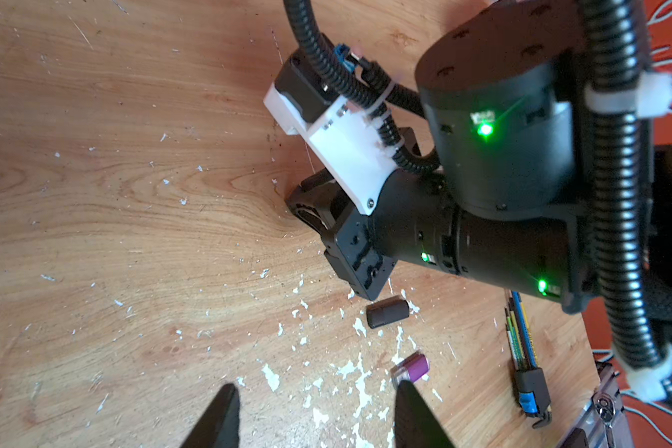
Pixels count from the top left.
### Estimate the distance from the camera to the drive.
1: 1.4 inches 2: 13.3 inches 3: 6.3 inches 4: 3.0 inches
2: 13.3 inches

